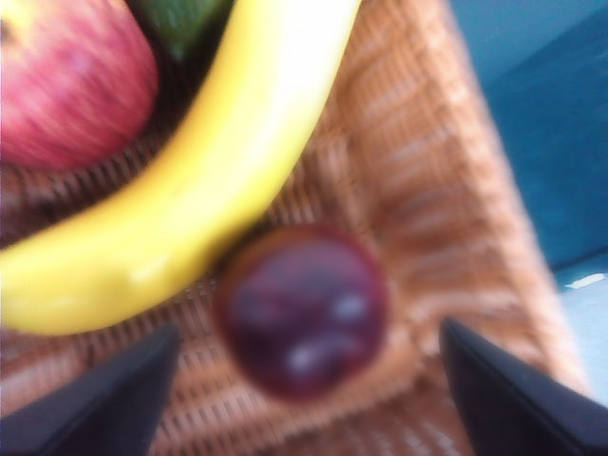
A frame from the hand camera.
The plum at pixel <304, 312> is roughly 2.2 inches across.
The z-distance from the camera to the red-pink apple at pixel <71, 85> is 4.9 inches.
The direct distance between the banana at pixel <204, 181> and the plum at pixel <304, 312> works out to 2.2 inches.
